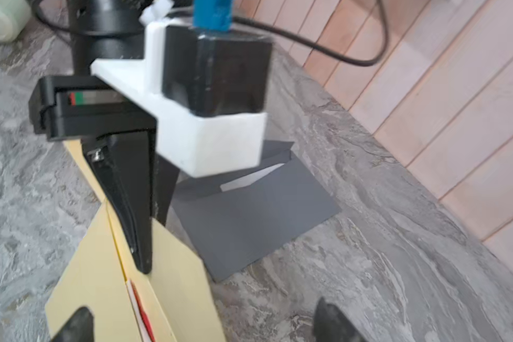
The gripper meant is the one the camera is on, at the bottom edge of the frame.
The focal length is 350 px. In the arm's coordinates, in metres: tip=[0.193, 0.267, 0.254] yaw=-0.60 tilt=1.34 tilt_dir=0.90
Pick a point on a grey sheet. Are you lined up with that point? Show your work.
Grey sheet: pixel (259, 219)
Spot straight below the gripper: below the image
Offset right in the image ~ 0.128 m
Offset up in the image ~ 0.226 m
Image right, in the arm's axes = (cos(yaw), sin(yaw)) = (cos(-0.60), sin(-0.60)) = (0.825, -0.565)
Image up, in the arm's axes = (-sin(yaw), cos(yaw)) = (0.565, 0.825)
Move = offset right * image right + offset up * image up = 0.128 * (0.825, -0.565) + 0.226 * (0.565, 0.825) = (0.233, 0.114) m
Goal = tip + move = (0.193, 0.267) + (0.233, 0.114) = (0.426, 0.381) m
Distance to move = sqrt(0.233**2 + 0.114**2) = 0.259 m
Lined up (within 0.02 m)? 0.259 >= 0.02, so no
